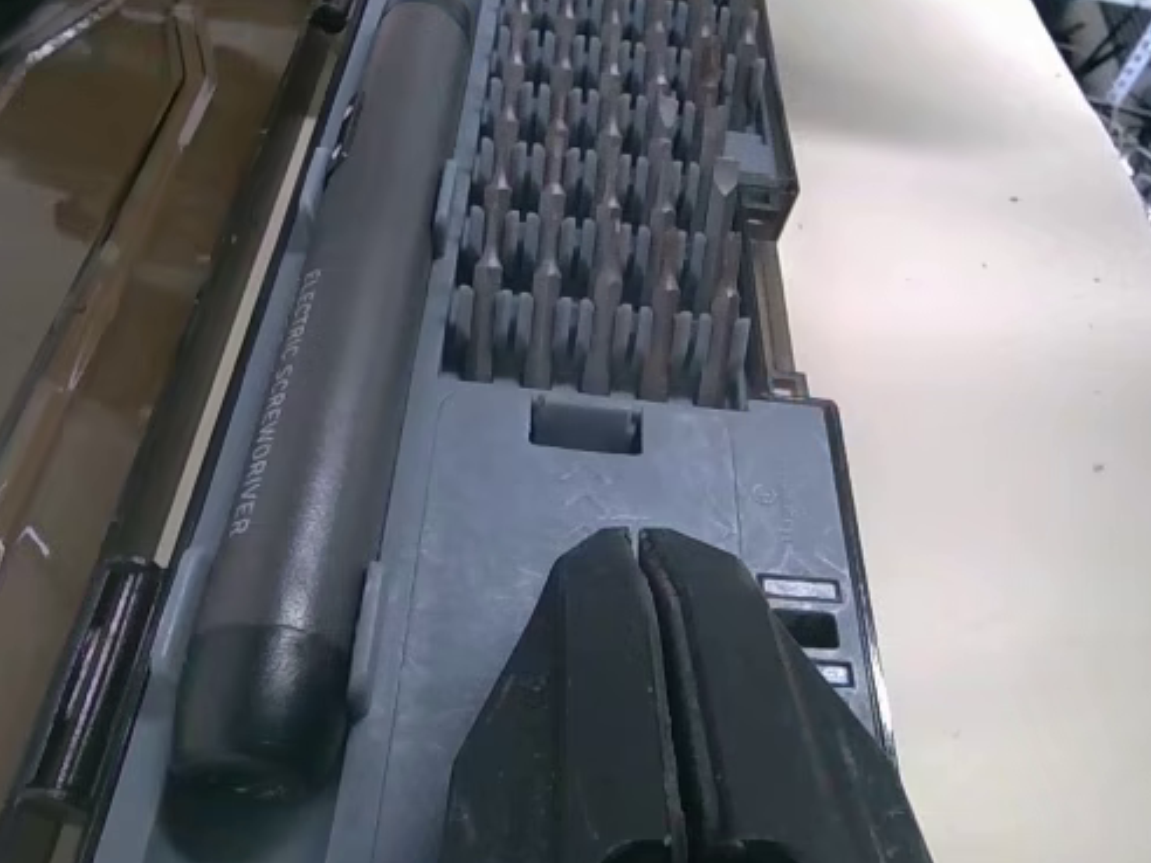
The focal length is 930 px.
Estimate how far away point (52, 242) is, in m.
0.141
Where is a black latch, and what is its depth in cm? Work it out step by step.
Location: (111, 634)
Opposite edges: (54, 808), (136, 561)
Size in pixels = √((136 − 54)² + (808 − 561)²) = 260 px
Real size ≈ 2.8 cm
Distance = focal length × real size / size in pixels = 930 × 2.8 / 260 = 10.0 cm
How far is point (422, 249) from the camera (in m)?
0.132
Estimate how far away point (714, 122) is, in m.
0.161
